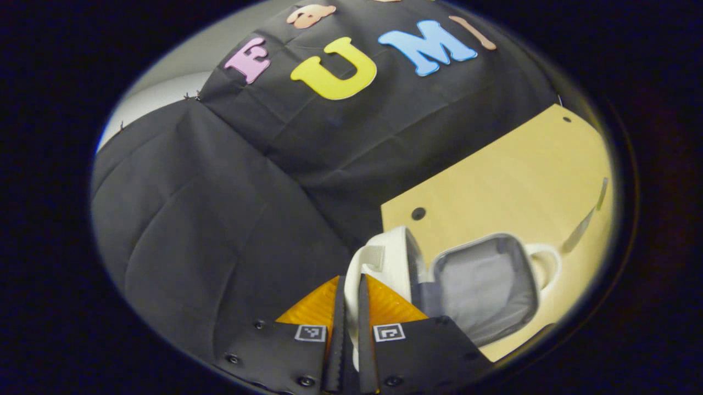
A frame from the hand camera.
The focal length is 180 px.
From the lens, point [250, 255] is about 65.3 cm away.
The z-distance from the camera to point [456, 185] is 61.0 cm.
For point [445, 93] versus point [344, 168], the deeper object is point [344, 168].
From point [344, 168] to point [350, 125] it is 28.4 cm.
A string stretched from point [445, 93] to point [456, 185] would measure 55.3 cm.
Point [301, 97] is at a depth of 78.7 cm.
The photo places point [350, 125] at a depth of 86.1 cm.
